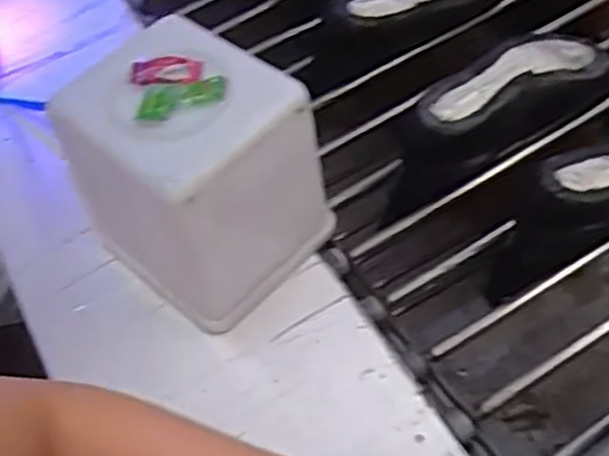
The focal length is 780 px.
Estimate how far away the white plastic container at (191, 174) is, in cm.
59.0
